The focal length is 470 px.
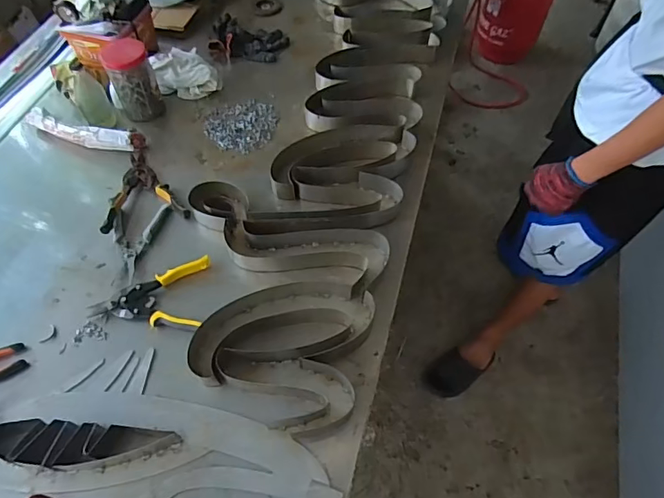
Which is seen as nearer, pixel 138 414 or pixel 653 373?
pixel 138 414

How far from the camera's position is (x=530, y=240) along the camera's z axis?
3.712 ft

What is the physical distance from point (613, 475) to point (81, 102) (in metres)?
1.732

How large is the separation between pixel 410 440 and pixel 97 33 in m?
1.417

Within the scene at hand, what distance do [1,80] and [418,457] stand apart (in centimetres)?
159.8

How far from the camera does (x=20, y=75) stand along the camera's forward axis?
48.72 inches

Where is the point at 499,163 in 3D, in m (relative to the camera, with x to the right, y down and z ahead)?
(0.689, -0.361, 2.009)

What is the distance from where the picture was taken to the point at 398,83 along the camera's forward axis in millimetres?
1149

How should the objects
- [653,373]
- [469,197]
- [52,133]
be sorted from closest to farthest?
[52,133], [653,373], [469,197]

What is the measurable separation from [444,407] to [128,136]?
1.184 metres

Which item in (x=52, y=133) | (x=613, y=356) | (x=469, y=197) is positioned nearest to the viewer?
(x=52, y=133)

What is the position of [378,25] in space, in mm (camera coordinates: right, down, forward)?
(124, -607, 1275)

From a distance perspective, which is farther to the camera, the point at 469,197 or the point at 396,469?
the point at 469,197

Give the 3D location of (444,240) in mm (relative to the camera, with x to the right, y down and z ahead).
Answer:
(437, -37, 1897)

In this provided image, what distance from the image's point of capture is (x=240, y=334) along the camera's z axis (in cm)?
80.1

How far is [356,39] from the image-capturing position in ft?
4.087

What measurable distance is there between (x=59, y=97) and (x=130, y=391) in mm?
850

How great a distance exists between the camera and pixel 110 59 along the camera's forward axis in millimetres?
1021

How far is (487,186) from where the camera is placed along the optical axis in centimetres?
196.6

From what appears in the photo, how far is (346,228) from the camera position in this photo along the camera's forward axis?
0.938m

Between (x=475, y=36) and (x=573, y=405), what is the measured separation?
65.41 inches

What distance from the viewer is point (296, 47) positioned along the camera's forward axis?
4.227ft

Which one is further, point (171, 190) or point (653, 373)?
point (653, 373)
